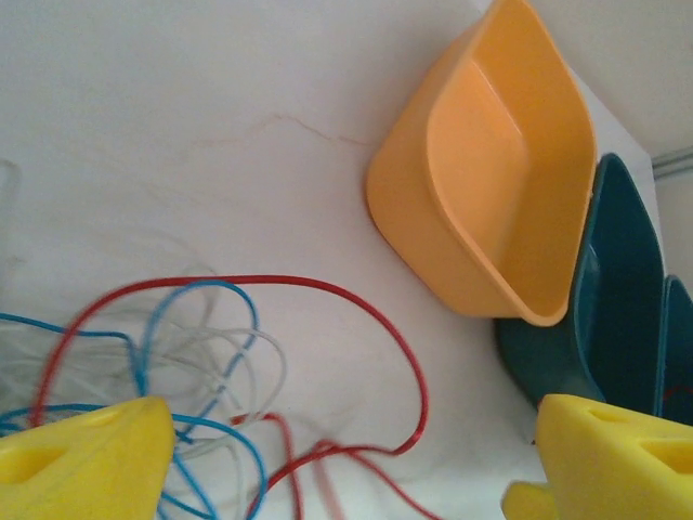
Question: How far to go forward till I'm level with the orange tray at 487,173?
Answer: It's 11.5 in.

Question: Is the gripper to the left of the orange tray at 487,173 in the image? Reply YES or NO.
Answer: YES

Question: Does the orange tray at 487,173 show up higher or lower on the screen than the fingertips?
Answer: In the photo, the orange tray at 487,173 appears higher than the fingertips.

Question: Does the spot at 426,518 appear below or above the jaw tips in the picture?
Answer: The spot at 426,518 appears below the jaw tips in the picture.

